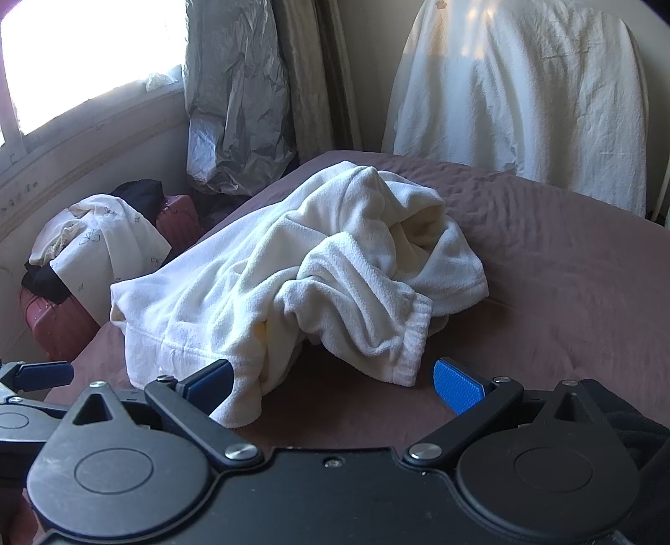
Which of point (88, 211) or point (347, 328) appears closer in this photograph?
point (347, 328)

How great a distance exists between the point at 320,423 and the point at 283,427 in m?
0.04

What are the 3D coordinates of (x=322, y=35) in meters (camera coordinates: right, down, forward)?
(-0.050, -0.940, 0.829)

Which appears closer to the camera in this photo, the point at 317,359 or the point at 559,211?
the point at 317,359

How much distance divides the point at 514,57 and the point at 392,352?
81.2 cm

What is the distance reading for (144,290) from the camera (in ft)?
1.15

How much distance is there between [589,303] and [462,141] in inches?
25.30

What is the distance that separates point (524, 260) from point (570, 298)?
0.293ft

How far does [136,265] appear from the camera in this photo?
1.462 feet

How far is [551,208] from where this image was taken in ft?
1.60

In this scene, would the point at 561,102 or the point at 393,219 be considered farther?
the point at 561,102

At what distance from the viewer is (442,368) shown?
12.1 cm

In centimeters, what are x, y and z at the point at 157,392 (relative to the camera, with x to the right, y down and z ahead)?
(-5.3, 2.8, 7.9)

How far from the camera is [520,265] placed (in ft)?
1.26

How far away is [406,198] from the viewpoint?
34.7 cm

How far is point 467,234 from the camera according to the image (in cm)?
44.6

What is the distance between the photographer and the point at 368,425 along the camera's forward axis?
10.33 inches

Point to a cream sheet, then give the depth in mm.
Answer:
(519,92), 572 mm
